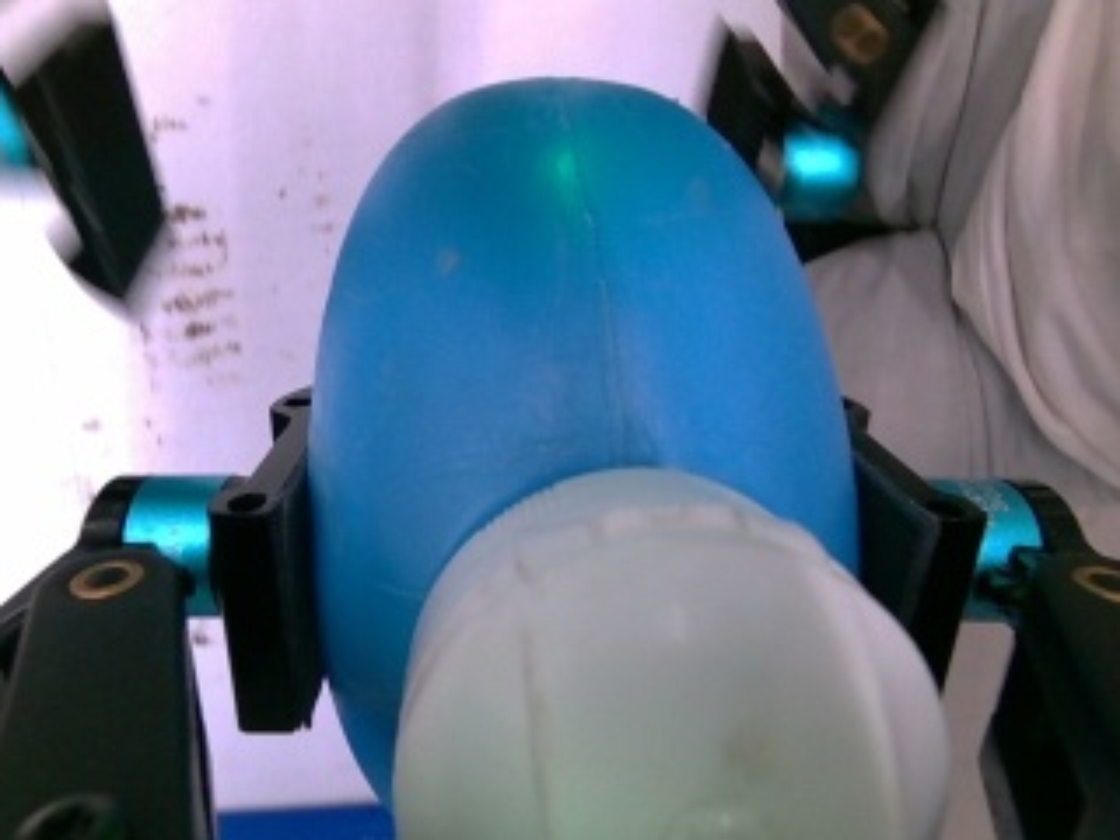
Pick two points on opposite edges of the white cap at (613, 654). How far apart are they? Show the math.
Real span ≈ 3.9 cm
Endpoints: (414, 654), (915, 654)
Apparent span = 915 − 414 = 501 px
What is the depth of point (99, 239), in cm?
12.4
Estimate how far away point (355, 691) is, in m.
0.09
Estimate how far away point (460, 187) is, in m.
0.09
